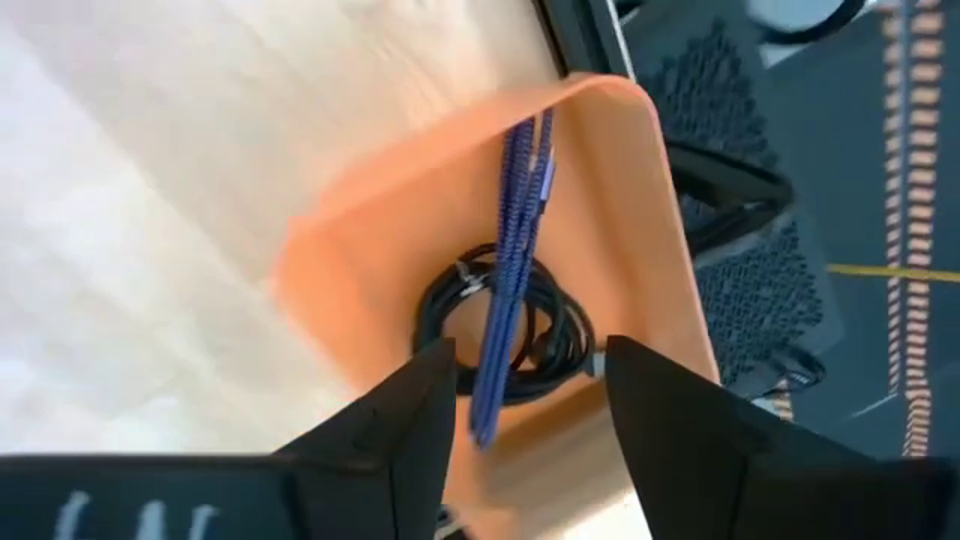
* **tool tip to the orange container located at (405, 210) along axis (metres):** 0.094
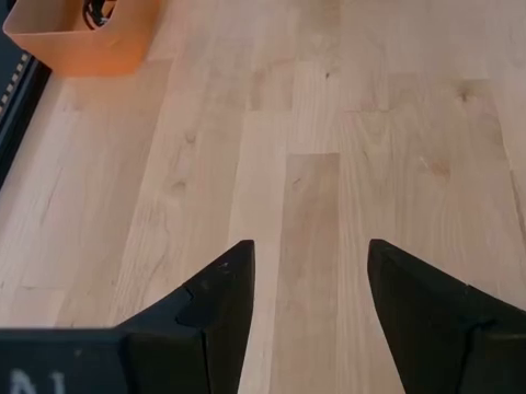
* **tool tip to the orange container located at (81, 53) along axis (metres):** 0.308
